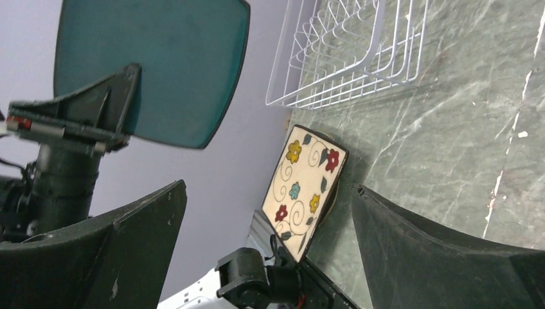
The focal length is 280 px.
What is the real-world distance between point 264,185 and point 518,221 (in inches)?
23.77

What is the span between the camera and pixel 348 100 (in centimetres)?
51.7

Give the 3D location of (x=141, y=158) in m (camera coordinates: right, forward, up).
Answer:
(-0.330, 0.675, -0.012)

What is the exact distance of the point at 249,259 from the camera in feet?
1.53

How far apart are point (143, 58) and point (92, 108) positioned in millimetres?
76

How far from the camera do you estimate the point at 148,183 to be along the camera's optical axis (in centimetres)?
67.8

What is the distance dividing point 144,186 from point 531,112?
0.71m

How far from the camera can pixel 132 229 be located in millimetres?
95

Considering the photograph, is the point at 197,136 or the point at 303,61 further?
the point at 303,61

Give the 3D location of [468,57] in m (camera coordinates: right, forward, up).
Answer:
(0.224, 0.324, 0.112)

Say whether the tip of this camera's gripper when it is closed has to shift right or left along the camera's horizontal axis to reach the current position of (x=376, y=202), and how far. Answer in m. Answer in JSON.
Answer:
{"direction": "right", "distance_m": 0.045}

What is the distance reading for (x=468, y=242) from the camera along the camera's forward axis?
0.239 feet

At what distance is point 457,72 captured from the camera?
332mm

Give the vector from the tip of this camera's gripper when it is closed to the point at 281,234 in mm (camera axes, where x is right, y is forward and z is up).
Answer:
(14, 387, -136)

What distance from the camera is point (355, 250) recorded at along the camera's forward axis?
16.38 inches

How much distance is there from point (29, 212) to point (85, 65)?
0.551 ft

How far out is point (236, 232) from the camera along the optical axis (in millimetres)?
778

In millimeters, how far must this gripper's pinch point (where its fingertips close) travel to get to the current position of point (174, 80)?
209

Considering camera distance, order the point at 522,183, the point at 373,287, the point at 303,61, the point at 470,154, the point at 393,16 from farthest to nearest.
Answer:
the point at 303,61 → the point at 393,16 → the point at 470,154 → the point at 522,183 → the point at 373,287

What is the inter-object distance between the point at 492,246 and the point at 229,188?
713 millimetres

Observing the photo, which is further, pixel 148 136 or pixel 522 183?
pixel 148 136

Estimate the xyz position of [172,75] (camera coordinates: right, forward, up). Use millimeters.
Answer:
(-113, 300, 84)

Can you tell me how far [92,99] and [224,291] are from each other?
1.071 feet

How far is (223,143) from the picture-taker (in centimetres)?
73.6

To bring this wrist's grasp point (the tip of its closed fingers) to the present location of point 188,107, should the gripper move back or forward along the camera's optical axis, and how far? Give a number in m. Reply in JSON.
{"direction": "forward", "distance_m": 0.159}

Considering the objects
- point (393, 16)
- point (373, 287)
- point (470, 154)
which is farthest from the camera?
point (393, 16)
